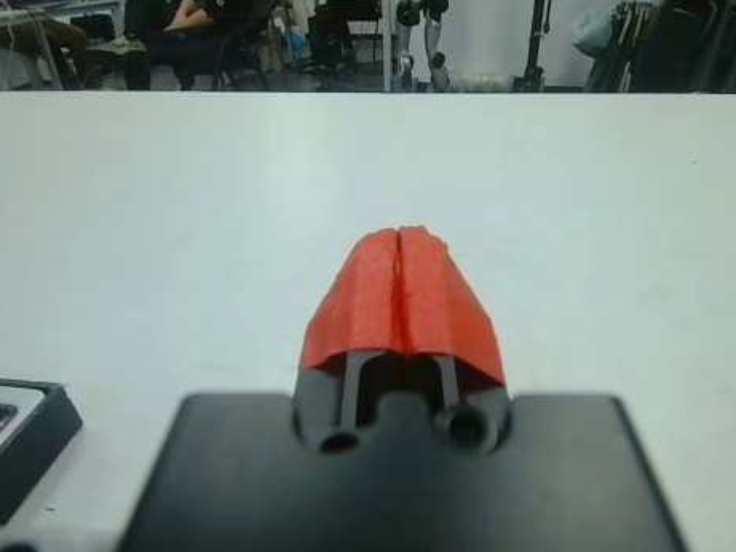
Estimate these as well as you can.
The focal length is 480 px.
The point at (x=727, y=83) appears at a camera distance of 187.4 cm.
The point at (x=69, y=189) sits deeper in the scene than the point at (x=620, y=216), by 7.9 cm.
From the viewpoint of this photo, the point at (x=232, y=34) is 215.4 cm away.
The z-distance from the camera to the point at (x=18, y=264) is 27.7 cm.
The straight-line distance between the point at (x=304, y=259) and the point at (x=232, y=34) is 223.2 cm.
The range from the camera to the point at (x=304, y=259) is 26.9 cm.
